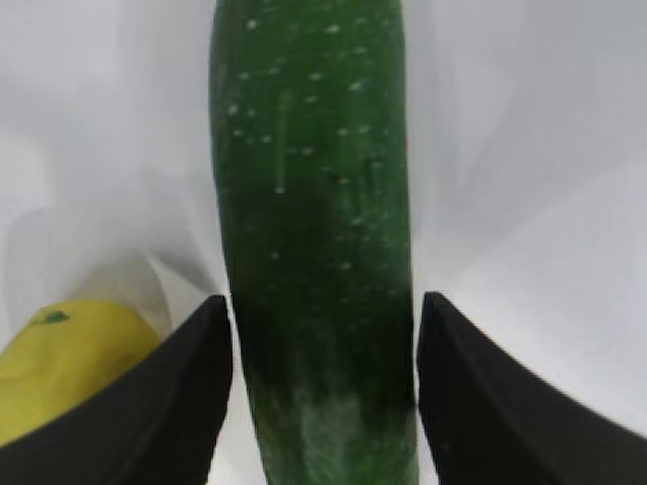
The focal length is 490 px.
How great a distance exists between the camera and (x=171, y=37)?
12.8cm

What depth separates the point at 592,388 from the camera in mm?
150

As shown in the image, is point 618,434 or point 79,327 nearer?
point 618,434

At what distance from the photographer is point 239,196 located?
92mm

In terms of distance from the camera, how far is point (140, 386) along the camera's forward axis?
81 mm

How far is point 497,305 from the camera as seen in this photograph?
144mm

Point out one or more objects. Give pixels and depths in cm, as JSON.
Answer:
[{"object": "lemon", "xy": [72, 364], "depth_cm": 11.1}, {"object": "cucumber", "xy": [314, 233], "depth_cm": 8.8}]

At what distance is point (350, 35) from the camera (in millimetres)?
83

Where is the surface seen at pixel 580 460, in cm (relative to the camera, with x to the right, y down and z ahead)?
(3.1, 2.8, 6.0)

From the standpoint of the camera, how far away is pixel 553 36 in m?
0.127

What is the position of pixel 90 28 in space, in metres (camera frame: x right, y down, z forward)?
(-0.060, -0.050, 0.128)

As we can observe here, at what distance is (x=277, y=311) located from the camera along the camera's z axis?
94 mm

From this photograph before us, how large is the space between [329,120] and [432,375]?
0.198 feet

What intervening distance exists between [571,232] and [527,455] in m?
0.091

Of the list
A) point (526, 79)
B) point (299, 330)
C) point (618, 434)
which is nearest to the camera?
point (618, 434)

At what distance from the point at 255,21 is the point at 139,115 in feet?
0.200

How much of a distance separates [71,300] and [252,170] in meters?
0.075

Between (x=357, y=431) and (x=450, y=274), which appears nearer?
(x=357, y=431)
